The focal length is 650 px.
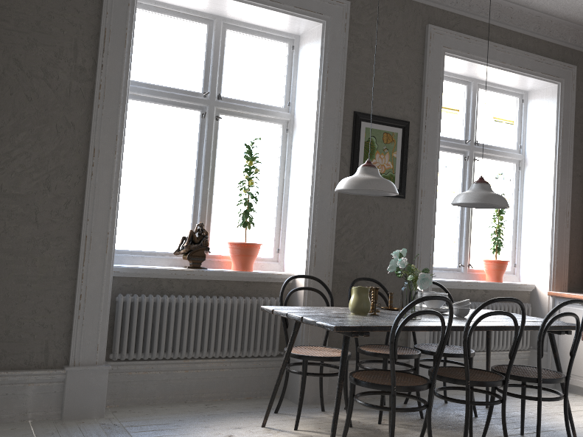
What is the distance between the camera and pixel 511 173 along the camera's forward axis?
11.0m

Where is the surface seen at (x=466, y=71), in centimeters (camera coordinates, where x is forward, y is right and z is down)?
(571, 156, -131)

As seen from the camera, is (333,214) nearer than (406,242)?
Yes

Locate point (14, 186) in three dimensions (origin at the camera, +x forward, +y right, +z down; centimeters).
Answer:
(388, -160, -19)

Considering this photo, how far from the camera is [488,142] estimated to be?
10.7 meters

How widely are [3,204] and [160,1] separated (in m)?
1.80

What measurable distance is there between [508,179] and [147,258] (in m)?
7.94

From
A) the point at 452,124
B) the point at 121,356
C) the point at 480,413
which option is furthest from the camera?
the point at 452,124

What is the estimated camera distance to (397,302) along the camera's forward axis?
5.08 metres

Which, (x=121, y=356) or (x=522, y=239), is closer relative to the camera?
(x=121, y=356)

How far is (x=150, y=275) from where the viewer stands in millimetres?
4407

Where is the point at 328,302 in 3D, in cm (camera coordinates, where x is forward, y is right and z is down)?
(451, 26, 58)

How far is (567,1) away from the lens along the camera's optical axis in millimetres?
5301

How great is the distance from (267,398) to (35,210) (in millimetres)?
2080

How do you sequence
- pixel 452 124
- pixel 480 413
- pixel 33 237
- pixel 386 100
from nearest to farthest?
pixel 33 237 → pixel 480 413 → pixel 386 100 → pixel 452 124

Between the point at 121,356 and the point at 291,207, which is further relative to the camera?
the point at 291,207

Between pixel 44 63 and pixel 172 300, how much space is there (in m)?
1.68

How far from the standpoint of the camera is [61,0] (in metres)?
3.99

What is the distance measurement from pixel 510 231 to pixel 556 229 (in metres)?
0.47

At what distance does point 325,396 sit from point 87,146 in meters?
2.37

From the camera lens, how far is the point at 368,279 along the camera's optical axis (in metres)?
4.78

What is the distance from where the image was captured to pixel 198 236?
462cm

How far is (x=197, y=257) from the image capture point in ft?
15.0
